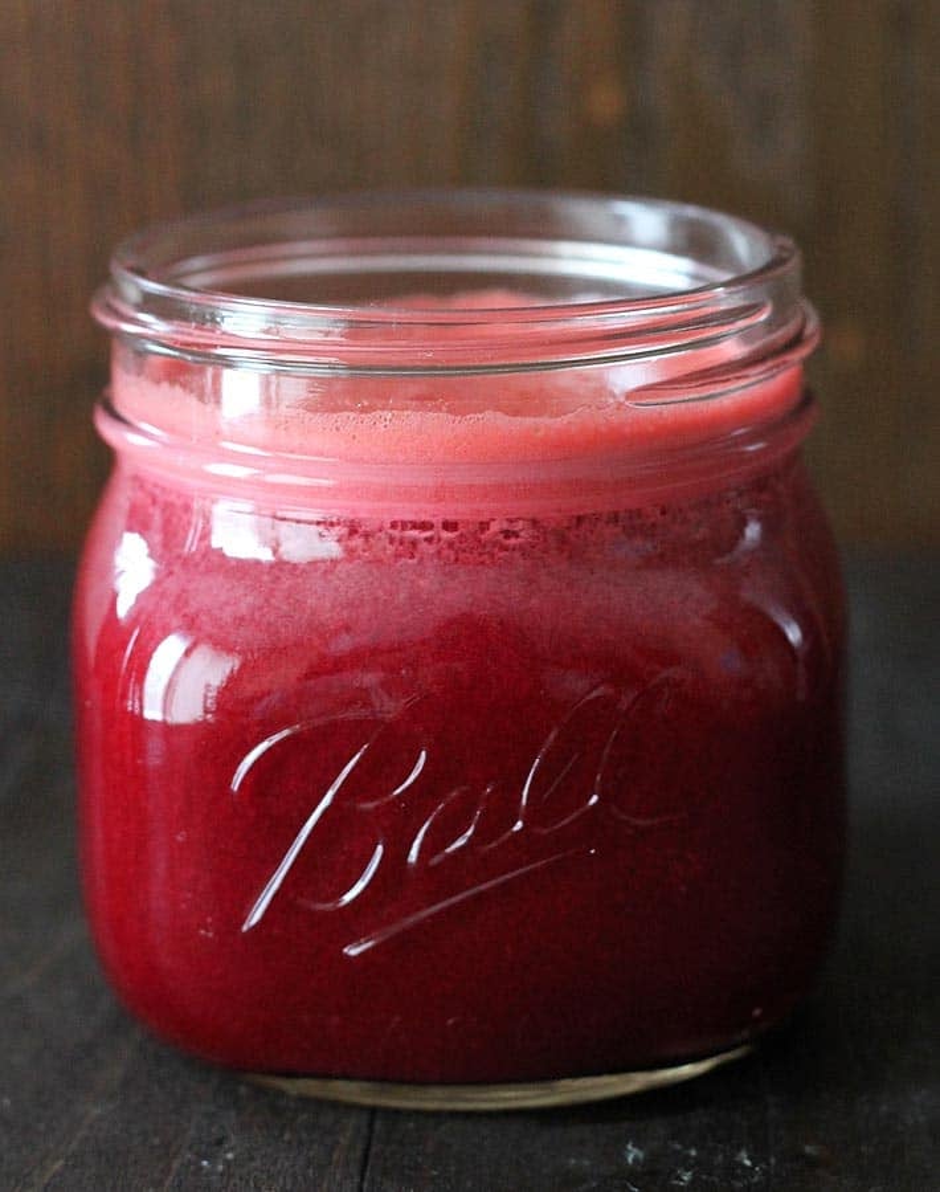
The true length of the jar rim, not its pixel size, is 9 cm.
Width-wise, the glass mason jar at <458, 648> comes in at 8 cm.
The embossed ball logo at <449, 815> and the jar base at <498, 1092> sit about 4 cm from each other.
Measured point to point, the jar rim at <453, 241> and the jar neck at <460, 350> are 9 cm apart.
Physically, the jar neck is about 8 cm in length.
